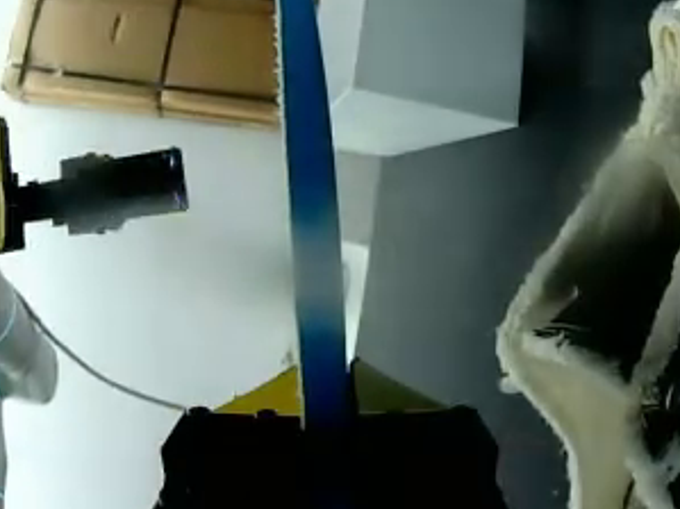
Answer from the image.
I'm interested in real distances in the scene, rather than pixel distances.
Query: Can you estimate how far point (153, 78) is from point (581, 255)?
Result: Around 57.5 inches.
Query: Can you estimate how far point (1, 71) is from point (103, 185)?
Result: Around 69.4 inches.
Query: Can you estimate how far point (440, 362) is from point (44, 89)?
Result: Around 58.6 inches.
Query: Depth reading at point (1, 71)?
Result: Around 52.3 inches.
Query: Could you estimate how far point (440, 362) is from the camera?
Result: Around 18.0 inches.
